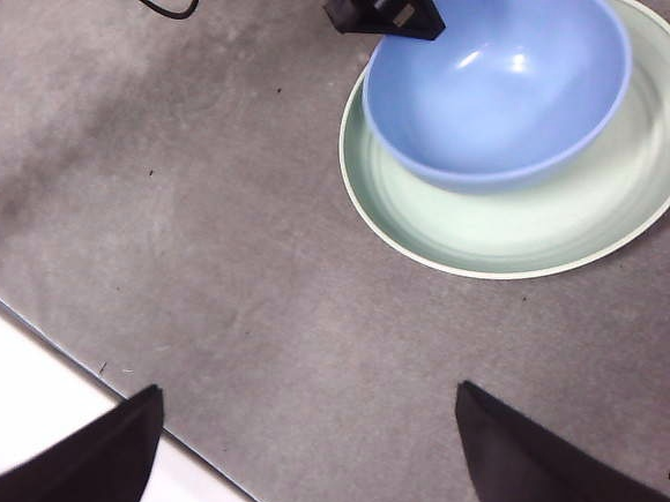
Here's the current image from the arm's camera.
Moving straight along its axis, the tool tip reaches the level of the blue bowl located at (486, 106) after 25 centimetres.
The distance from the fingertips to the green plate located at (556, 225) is 23 centimetres.
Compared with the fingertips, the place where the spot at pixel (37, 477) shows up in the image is lower.
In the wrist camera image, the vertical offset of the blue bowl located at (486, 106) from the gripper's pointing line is 5 centimetres up.
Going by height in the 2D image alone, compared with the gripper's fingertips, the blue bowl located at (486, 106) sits higher.
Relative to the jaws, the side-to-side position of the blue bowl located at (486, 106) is 12 centimetres to the right.
